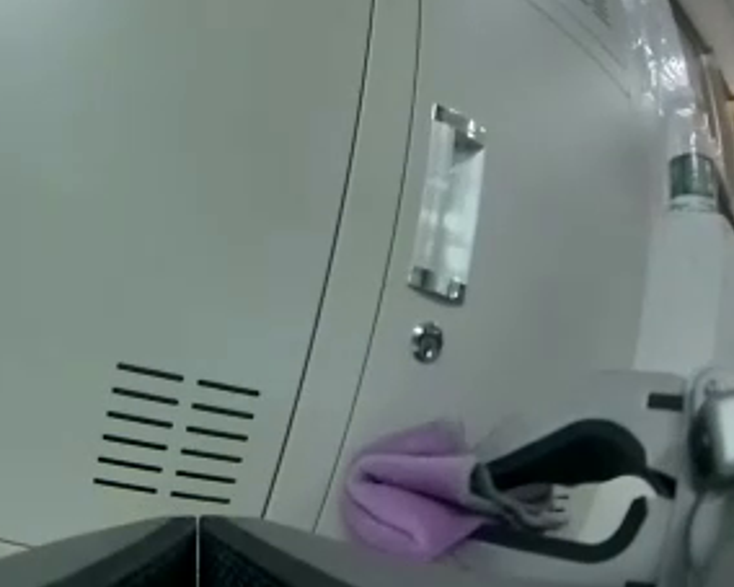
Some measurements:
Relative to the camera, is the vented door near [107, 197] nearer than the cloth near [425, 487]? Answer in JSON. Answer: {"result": true}
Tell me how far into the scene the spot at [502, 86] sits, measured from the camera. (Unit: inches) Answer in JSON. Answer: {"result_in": 10.2}
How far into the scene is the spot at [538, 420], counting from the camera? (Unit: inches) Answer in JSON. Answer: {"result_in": 11.1}
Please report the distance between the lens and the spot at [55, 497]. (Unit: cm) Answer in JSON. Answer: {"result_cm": 11.5}
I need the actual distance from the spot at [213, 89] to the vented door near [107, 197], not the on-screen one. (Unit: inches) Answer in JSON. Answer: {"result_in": 2.7}
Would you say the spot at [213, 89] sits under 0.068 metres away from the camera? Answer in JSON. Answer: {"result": false}
